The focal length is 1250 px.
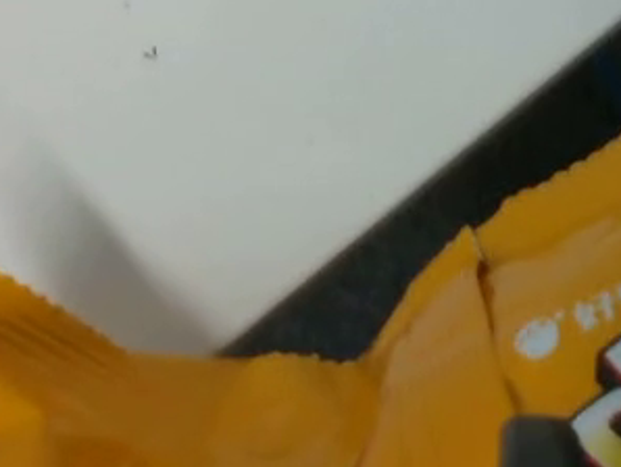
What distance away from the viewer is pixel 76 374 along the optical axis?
0.663 ft

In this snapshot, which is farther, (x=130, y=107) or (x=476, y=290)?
(x=130, y=107)

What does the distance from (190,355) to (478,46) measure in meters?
0.079

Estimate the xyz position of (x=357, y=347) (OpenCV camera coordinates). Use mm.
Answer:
(9, 21, 231)

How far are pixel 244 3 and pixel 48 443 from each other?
0.294 feet

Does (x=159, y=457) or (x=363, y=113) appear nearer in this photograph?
(x=159, y=457)

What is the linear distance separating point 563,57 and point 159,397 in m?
0.097

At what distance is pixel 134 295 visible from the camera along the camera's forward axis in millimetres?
228

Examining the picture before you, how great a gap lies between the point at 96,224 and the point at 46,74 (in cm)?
2.9

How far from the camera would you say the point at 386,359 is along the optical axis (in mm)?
195

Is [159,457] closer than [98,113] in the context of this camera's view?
Yes

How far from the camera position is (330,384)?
0.651ft

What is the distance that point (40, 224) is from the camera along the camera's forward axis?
23.0 cm

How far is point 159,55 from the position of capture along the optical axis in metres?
0.234

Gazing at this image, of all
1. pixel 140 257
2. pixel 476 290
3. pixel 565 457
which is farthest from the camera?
pixel 140 257

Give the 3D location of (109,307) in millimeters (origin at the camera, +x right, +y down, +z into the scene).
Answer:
(-35, 13, 228)

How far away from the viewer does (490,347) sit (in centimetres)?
17.2

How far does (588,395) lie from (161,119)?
0.105 m

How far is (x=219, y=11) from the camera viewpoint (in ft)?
0.769

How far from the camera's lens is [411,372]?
184 millimetres

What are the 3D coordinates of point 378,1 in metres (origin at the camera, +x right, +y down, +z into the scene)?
(0.013, -0.044, 0.234)

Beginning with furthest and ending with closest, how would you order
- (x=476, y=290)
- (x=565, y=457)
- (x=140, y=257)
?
(x=140, y=257), (x=476, y=290), (x=565, y=457)
